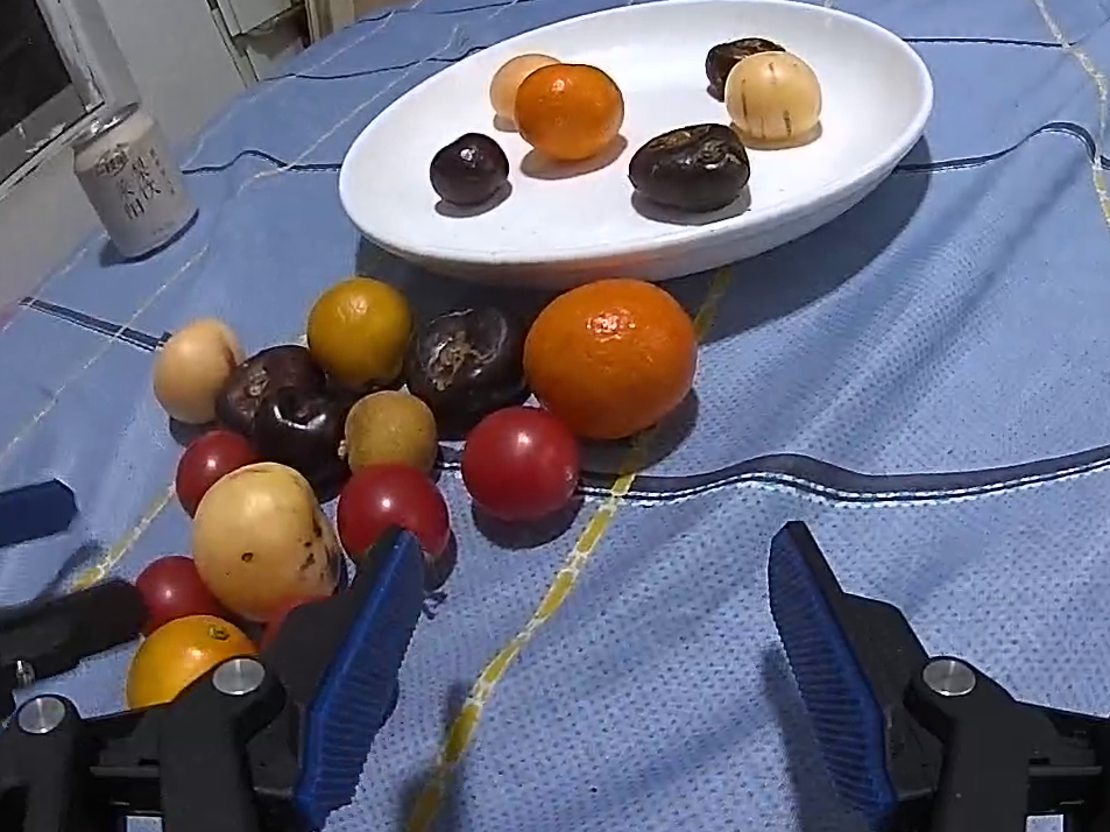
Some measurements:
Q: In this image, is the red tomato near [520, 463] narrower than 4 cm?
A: Yes.
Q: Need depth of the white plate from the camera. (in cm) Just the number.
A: 30.3
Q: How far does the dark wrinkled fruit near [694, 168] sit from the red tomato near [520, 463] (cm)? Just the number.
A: 12.8
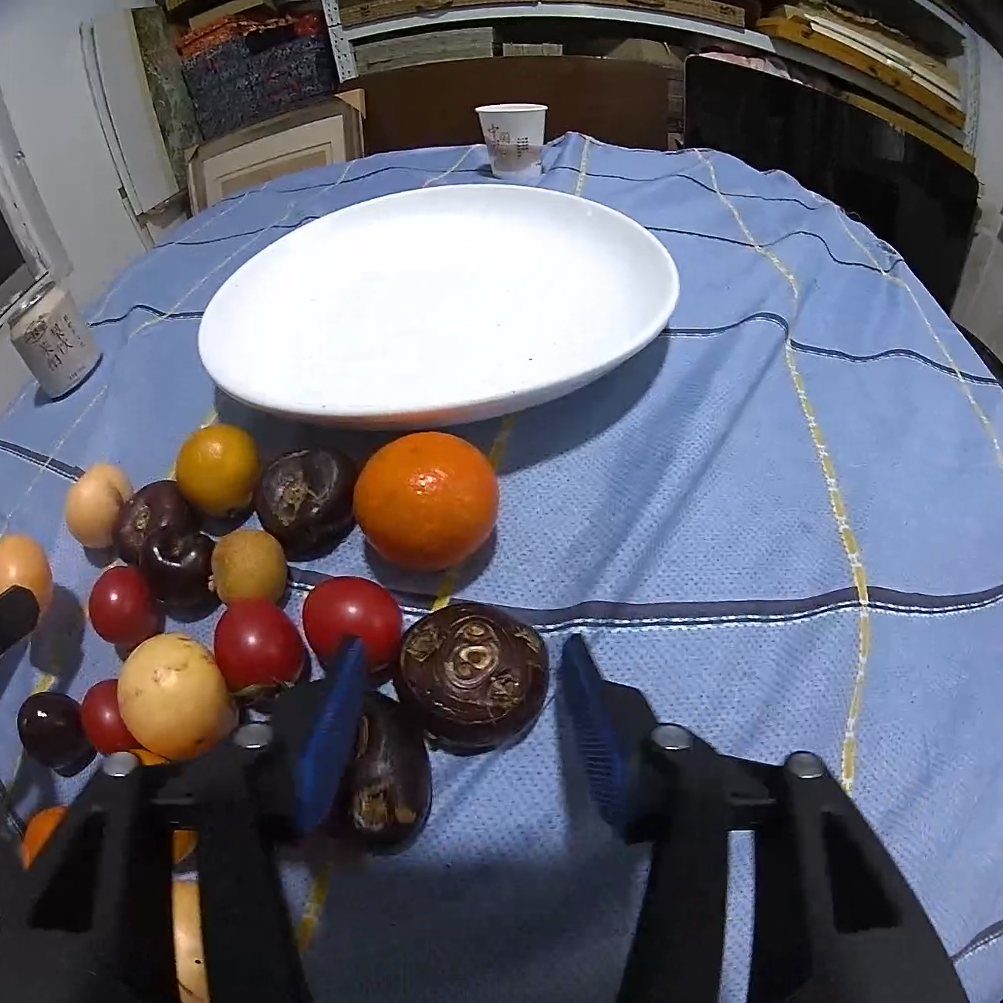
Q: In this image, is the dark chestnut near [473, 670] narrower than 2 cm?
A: No.
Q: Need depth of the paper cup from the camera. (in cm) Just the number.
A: 35.1
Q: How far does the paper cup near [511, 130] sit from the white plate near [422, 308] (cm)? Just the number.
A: 30.3
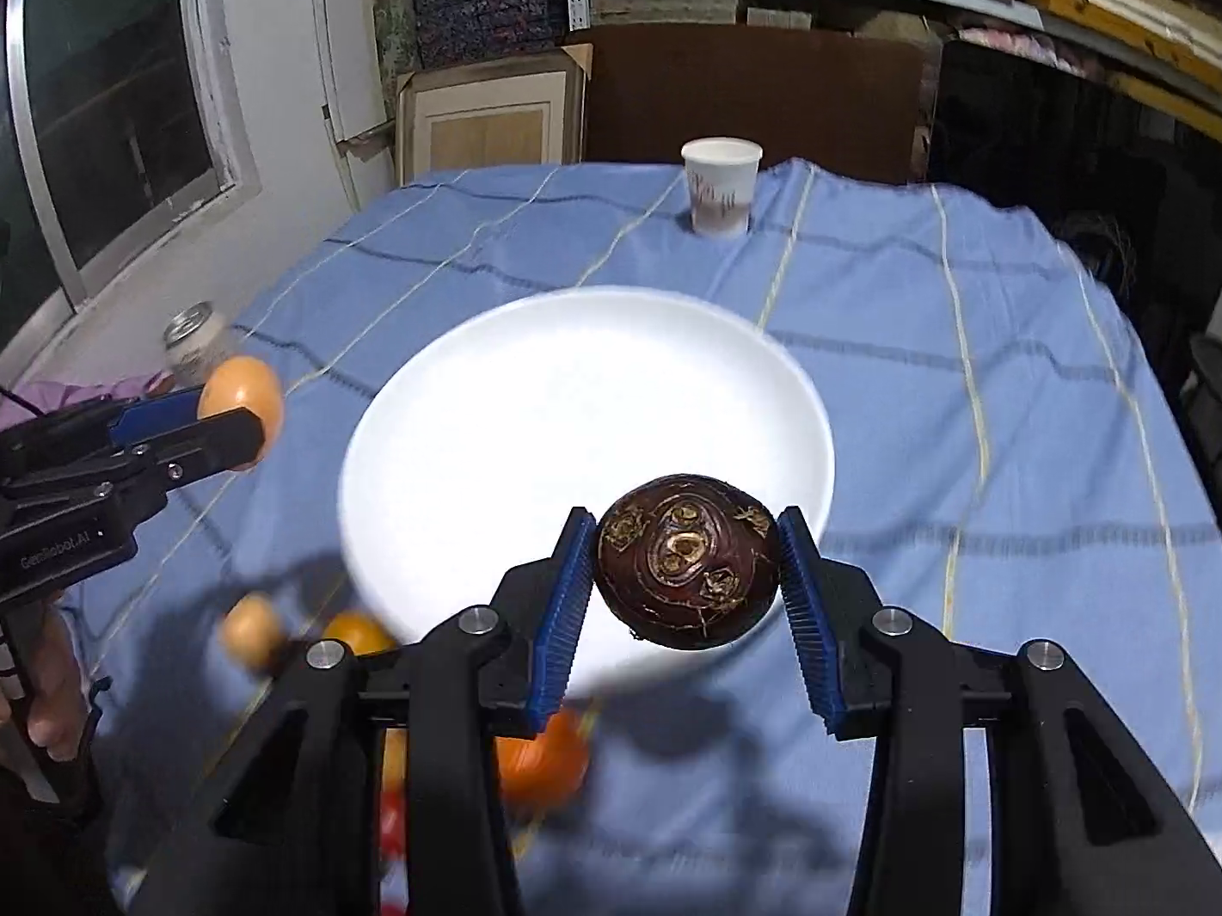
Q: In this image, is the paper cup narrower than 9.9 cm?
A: Yes.
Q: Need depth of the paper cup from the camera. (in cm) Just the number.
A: 43.5
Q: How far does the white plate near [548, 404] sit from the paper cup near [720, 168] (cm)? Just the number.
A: 26.0
